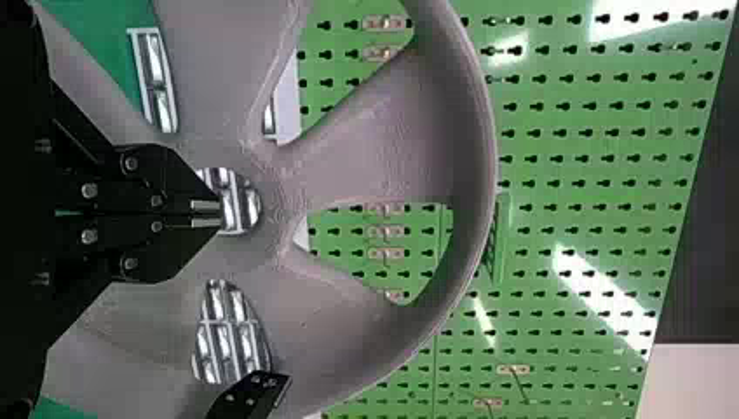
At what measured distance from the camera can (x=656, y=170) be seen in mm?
736

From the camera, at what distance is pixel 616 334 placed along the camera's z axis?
33.38 inches

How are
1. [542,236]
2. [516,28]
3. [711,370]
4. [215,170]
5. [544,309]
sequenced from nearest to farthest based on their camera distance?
[215,170], [516,28], [542,236], [544,309], [711,370]

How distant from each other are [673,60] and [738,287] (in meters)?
0.589

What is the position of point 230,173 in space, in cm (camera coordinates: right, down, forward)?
(-22.5, -6.3, 61.6)

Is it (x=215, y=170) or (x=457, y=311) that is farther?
(x=457, y=311)

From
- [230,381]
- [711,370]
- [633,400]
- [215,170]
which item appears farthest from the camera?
[711,370]

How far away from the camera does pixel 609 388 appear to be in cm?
89.3

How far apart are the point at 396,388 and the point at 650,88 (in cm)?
83.4

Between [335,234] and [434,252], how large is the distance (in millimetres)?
216

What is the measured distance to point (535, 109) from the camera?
28.75 inches

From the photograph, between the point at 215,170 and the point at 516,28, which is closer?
the point at 215,170

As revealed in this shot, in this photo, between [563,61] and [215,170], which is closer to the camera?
[215,170]

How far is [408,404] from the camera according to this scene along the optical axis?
929 millimetres

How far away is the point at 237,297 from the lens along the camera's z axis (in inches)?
26.58

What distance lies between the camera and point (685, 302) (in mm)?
899

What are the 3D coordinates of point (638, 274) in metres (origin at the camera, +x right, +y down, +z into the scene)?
(0.588, 0.137, 0.811)

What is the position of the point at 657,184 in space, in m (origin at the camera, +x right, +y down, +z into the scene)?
(0.582, -0.056, 0.750)

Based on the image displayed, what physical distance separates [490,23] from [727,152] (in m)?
0.586

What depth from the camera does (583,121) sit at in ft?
2.347

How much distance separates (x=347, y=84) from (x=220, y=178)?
294 mm

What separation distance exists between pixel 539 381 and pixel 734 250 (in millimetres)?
534

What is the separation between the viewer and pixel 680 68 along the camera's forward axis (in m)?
0.680
